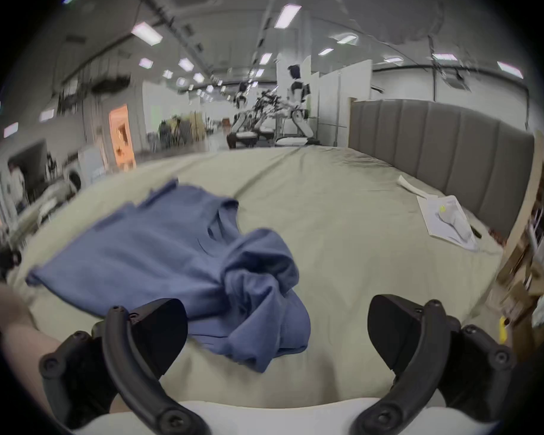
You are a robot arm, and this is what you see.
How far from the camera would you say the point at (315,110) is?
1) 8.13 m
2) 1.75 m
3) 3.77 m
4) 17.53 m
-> 3
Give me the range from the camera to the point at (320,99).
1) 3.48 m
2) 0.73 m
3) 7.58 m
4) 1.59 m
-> 1
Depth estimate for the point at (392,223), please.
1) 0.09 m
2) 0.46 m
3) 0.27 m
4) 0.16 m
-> 3
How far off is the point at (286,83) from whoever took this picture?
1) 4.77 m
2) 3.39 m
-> 1
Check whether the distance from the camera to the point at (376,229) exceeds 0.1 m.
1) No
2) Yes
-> 2
